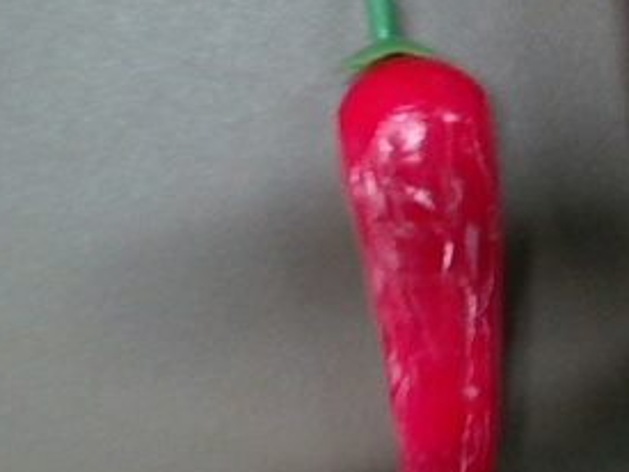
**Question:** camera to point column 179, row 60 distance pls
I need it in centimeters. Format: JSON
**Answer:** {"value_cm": 19.1}

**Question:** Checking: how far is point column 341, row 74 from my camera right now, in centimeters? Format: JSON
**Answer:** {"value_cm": 18.9}

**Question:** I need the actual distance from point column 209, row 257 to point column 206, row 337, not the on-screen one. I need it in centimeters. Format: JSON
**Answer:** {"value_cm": 1.8}

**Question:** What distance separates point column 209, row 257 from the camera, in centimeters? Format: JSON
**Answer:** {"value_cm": 19.6}

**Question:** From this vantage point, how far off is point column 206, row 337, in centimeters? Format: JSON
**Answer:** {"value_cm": 19.9}

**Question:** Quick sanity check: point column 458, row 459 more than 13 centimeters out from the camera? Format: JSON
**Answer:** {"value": true}

